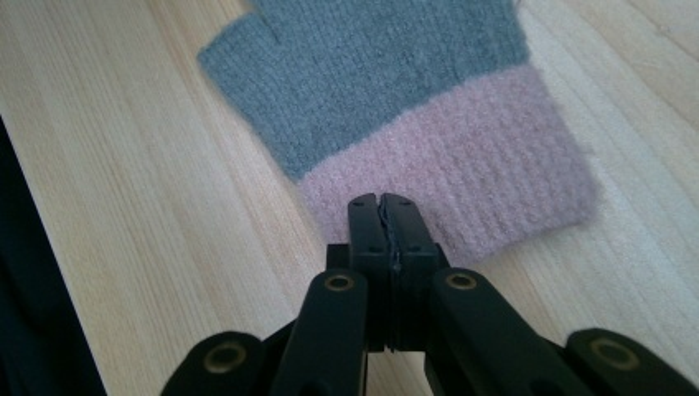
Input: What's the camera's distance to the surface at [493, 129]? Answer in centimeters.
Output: About 11 centimeters.
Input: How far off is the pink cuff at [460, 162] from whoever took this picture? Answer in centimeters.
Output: 12 centimeters or so.
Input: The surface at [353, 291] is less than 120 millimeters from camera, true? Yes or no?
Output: yes
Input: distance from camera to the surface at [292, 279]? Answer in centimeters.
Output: About 13 centimeters from the camera.
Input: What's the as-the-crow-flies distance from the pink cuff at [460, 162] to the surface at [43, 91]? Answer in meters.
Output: It comes to 0.17 meters.
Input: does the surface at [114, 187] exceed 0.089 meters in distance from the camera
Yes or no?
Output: yes
